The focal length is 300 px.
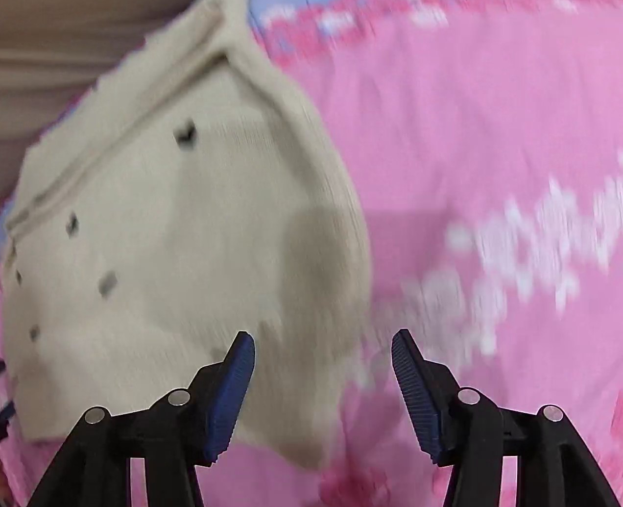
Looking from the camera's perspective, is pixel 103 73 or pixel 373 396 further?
pixel 103 73

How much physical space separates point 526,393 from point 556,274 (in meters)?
0.060

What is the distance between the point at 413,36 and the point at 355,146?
118 millimetres

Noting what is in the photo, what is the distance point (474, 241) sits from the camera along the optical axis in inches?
5.08

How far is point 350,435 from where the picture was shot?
0.401 feet

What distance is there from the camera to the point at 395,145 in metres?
0.157

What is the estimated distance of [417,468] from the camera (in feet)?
0.358

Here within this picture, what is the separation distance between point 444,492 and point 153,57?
1.479 ft

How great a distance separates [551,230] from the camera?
118 millimetres

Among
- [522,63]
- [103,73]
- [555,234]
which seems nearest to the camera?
[555,234]

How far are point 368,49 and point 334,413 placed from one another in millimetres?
235

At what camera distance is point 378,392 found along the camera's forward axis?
125mm

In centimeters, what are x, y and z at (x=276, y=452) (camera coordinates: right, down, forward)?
(-1.9, 9.9, 12.8)

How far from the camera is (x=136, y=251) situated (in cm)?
18.0

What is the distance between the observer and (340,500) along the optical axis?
0.113m

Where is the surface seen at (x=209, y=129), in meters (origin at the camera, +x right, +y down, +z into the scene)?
(-0.069, -0.085, 0.186)

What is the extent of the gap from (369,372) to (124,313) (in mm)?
159

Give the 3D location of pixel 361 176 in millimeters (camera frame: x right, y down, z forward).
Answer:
(26, -41, 158)

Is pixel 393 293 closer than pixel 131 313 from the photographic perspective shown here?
Yes

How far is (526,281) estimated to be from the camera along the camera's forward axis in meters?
0.117

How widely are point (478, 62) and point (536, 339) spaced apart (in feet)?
0.595

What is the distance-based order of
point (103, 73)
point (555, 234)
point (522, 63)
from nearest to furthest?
point (555, 234) < point (522, 63) < point (103, 73)
